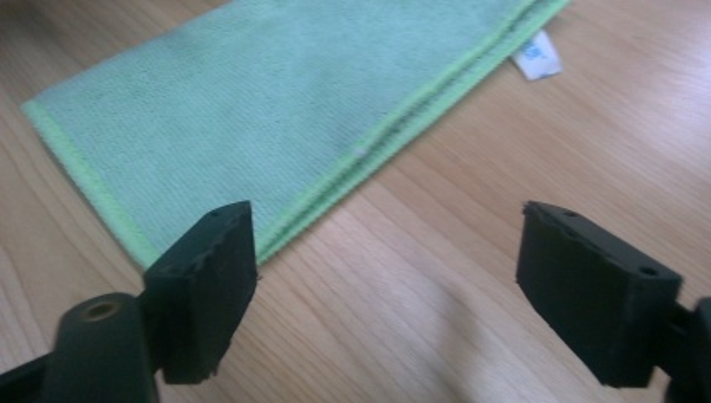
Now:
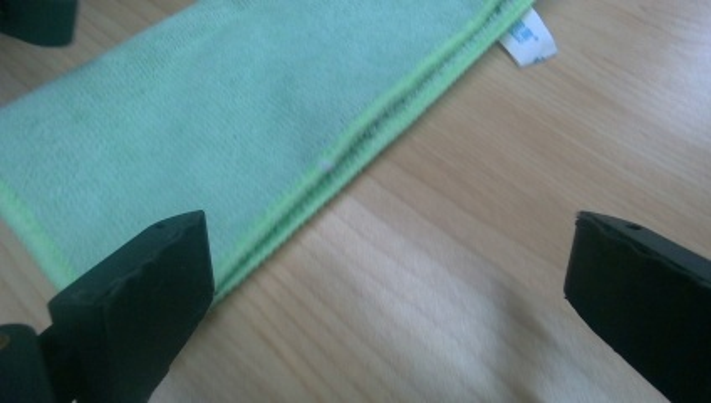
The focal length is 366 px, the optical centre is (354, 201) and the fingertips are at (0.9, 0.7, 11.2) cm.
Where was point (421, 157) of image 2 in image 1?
[439, 152]
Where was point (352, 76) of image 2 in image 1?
[383, 76]
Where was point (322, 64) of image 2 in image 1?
[356, 64]
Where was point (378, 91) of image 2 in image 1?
[405, 92]
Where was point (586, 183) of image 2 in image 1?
[579, 185]
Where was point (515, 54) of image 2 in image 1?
[525, 69]
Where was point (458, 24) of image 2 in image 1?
[476, 38]
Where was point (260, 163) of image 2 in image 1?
[300, 147]
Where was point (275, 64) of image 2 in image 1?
[314, 60]
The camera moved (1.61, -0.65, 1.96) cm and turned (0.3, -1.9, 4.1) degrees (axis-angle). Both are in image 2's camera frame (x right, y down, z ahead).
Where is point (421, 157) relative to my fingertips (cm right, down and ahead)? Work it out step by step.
Same point in image 1: (439, 152)
Lens distortion: small
With the camera's turn undone = (439, 152) rotated by (-0.3, 1.9, -4.1) degrees = (448, 147)
Disparity in x = 448 − 421 = 27 px
Pixels from centre = 448 − 354 = 94 px
Depth = (focal length × move right − pixels from centre × move ahead) / disparity = (366 × 1.61 − 94 × 1.96) / 27 = (589.26 − 184.24) / 27 = 405.02 / 27 = 15.0 cm
Right of the camera = (x − centre x) × depth / focal length = (421 − 354) × 15.0 / 366 = 2.7 cm
Down from the camera = (y − centre y) × depth / focal length = (157 − 201) × 15.0 / 366 = -1.8 cm
Offset = (right, down, depth) − fingertips = (2.7, -1.8, 15.0) − (0.9, 0.7, 11.2) = (1.8, -2.5, 3.8) cm
Between the fingers? no
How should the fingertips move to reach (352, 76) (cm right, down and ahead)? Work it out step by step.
Same point in image 1: (383, 76)
Lens distortion: small
With the camera's turn undone = (383, 76) rotated by (-0.3, 1.9, -4.1) degrees = (386, 76)
Disparity in x = 386 − 352 = 34 px
Pixels from centre = 386 − 354 = 32 px
Depth = (focal length × move right − pixels from centre × move ahead) / disparity = (366 × 1.61 − 32 × 1.96) / 34 = (589.26 − 62.72) / 34 = 526.54 / 34 = 15.5 cm
Right of the camera = (x − centre x) × depth / focal length = (352 − 354) × 15.5 / 366 = -0.1 cm
Down from the camera = (y − centre y) × depth / focal length = (76 − 201) × 15.5 / 366 = -5.3 cm
Offset = (right, down, depth) − fingertips = (-0.1, -5.3, 15.5) − (0.9, 0.7, 11.2) = (-1.0, -6.0, 4.3) cm
Between the fingers? no
